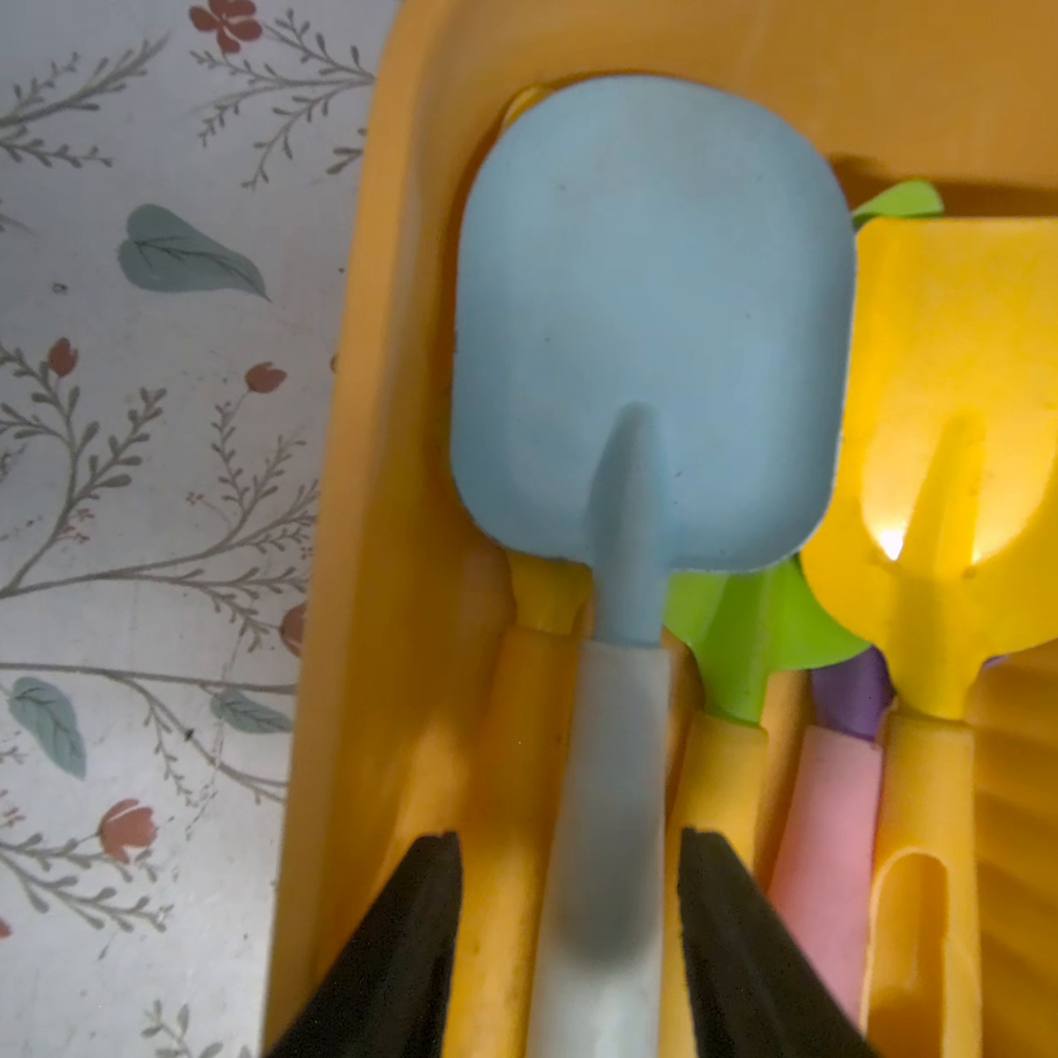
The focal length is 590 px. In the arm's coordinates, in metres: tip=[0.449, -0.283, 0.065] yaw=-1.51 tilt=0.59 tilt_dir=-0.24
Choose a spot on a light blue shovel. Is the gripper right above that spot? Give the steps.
Light blue shovel: at (651, 320)
Where the gripper would land: (550, 844)
Gap right in the picture ≈ 0.018 m
Gap up in the picture ≈ 0.087 m
Picture right, in the arm's axes = (cos(yaw), sin(yaw)) = (cos(-1.51), sin(-1.51)) = (0.061, -0.998)
Picture up, in the arm's axes = (-sin(yaw), cos(yaw)) = (0.998, 0.061)
Move = gap right × picture right + gap up × picture up = 0.018 × (0.061, -0.998) + 0.087 × (0.998, 0.061) = (0.088, -0.013) m
New position = tip + move = (0.449, -0.283) + (0.088, -0.013) = (0.537, -0.296) m
Length of the move = √(0.088² + (-0.013)²) = 0.089 m
Lined up (within 0.02 m)? 0.089 ≥ 0.02, so no
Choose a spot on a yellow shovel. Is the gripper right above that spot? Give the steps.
Yellow shovel: at (1025, 413)
Where the gripper would land: (550, 844)
Gap right in the picture ≈ 0.101 m
Gap up in the picture ≈ 0.075 m
Picture right, in the arm's axes = (cos(yaw), sin(yaw)) = (cos(-1.51), sin(-1.51)) = (0.061, -0.998)
Picture up, in the arm's axes = (-sin(yaw), cos(yaw)) = (0.998, 0.061)
Move = gap right × picture right + gap up × picture up = 0.101 × (0.061, -0.998) + 0.075 × (0.998, 0.061) = (0.081, -0.096) m
New position = tip + move = (0.449, -0.283) + (0.081, -0.096) = (0.530, -0.379) m
Length of the move = √(0.081² + (-0.096)²) = 0.126 m
Lined up (within 0.02 m)? 0.126 ≥ 0.02, so no
